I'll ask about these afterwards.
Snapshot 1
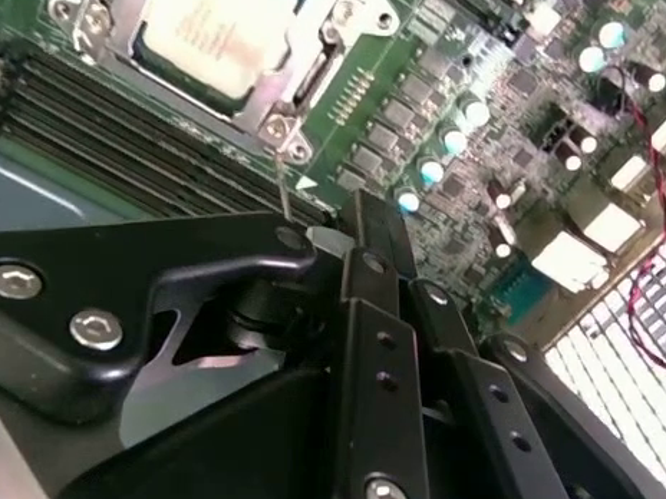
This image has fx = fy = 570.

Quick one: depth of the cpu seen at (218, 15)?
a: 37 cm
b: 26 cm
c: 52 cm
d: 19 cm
d: 19 cm
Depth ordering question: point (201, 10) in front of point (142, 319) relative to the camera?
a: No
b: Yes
a: No
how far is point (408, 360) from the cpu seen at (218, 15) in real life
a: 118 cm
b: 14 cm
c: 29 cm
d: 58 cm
b: 14 cm
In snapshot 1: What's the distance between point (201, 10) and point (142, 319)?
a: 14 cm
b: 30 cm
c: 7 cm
a: 14 cm
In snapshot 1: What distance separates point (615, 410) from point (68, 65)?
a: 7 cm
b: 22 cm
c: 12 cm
b: 22 cm
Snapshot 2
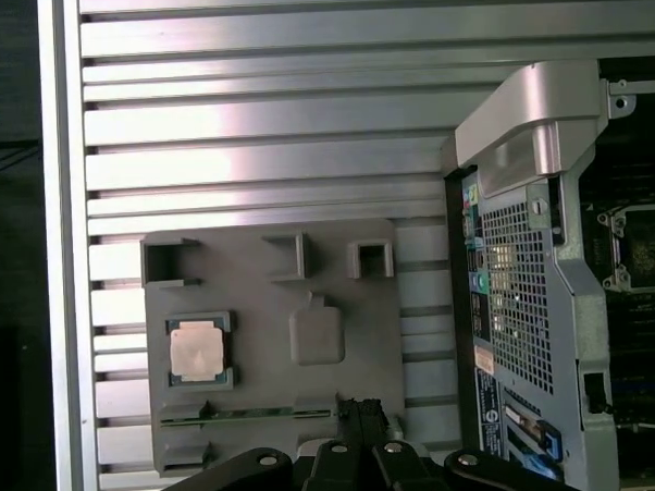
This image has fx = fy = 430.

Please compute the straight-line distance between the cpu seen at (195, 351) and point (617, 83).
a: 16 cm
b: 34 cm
b: 34 cm
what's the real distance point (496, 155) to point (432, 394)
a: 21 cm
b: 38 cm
a: 21 cm
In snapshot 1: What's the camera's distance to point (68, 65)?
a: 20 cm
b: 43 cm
a: 20 cm
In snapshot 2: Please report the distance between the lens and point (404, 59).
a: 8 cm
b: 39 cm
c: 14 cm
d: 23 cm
b: 39 cm
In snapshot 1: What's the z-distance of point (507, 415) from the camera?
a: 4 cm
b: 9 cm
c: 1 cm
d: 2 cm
b: 9 cm
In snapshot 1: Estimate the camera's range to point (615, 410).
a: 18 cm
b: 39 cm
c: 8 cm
a: 18 cm
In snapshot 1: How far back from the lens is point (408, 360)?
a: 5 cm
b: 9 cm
b: 9 cm
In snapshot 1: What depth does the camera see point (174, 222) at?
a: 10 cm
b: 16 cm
a: 10 cm
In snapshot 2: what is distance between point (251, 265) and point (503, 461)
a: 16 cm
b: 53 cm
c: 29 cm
c: 29 cm
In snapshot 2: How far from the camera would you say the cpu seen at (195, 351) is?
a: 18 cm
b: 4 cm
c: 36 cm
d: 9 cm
c: 36 cm
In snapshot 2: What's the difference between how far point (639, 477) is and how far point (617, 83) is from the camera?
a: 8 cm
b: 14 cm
b: 14 cm
